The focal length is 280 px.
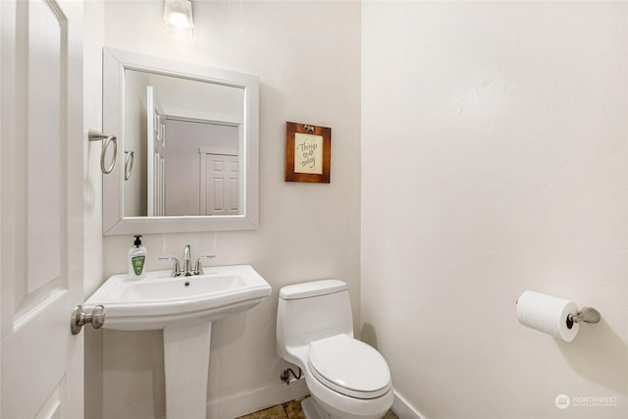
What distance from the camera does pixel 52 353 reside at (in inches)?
20.9

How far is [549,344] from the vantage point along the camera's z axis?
934mm

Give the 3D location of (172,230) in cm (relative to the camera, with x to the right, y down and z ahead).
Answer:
(-71, 10, 142)

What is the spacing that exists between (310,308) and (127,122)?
1.31 m

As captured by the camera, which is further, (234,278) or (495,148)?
(234,278)

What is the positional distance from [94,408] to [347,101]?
6.65ft

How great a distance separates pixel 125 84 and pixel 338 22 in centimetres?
130

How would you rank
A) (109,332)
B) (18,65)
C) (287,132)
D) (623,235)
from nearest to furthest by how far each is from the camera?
(18,65) < (623,235) < (109,332) < (287,132)

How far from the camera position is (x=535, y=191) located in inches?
37.9

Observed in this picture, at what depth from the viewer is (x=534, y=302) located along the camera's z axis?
0.86 m

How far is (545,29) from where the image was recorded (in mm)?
929

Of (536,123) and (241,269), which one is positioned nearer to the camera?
(536,123)

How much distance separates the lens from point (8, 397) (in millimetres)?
387

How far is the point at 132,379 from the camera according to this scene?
1.34m

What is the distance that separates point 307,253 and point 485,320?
959 millimetres

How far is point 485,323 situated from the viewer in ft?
3.69

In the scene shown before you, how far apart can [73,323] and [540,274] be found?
4.34ft

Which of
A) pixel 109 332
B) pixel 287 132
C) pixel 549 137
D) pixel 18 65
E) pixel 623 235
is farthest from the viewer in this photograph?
pixel 287 132

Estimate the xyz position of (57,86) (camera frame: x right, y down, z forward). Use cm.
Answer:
(-50, -24, 56)

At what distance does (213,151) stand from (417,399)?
1667 mm

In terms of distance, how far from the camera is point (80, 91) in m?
0.68

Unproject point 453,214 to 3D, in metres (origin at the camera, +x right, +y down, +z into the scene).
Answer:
(0.62, 0.02, 1.25)
